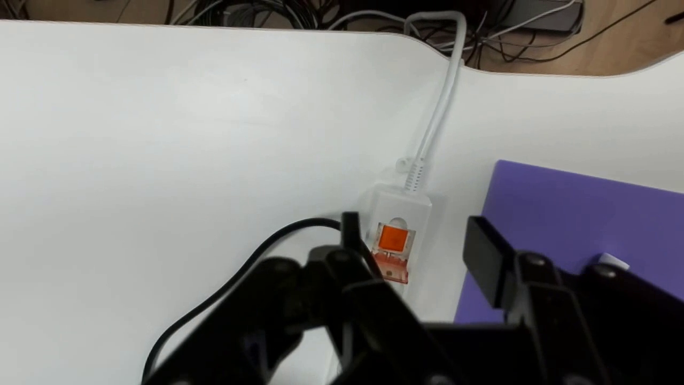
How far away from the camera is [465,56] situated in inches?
40.74

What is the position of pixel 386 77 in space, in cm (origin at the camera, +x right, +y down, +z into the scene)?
(3.8, -10.5, 35.3)

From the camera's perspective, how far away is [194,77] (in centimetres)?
35.9

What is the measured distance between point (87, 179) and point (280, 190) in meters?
0.189

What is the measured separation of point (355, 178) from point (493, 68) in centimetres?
84.3

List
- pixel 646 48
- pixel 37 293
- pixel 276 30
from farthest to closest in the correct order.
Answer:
1. pixel 646 48
2. pixel 37 293
3. pixel 276 30

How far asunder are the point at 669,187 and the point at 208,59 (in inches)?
17.22

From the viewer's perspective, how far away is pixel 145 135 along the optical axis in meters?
0.371

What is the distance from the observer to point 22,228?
1.291 ft

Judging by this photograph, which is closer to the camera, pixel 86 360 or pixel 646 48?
pixel 86 360

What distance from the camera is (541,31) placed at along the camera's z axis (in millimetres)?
1023

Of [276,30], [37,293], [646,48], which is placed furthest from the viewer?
[646,48]

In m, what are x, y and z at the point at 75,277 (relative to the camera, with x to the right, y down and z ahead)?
(-0.274, 0.085, 0.400)

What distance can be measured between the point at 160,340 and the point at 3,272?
0.175 meters

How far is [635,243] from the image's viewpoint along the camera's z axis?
36.9 cm

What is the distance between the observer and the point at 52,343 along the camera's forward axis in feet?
1.361

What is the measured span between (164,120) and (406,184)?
0.768 feet

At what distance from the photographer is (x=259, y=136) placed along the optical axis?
0.366 m

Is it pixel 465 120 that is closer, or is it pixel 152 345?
pixel 465 120

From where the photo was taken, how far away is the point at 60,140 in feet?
1.233

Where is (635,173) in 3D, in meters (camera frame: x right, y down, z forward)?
(0.267, -0.019, 0.359)

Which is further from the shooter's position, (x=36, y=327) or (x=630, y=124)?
(x=36, y=327)

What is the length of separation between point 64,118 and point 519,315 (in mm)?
423
